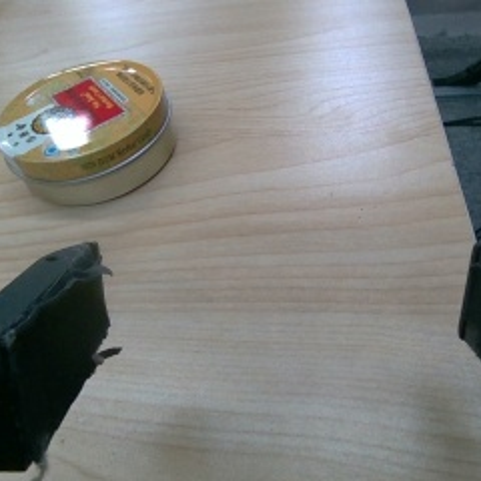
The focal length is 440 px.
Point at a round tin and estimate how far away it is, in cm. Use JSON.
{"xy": [85, 139], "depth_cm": 16.1}
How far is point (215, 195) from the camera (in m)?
0.167
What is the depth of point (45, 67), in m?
0.254
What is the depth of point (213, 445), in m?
0.110
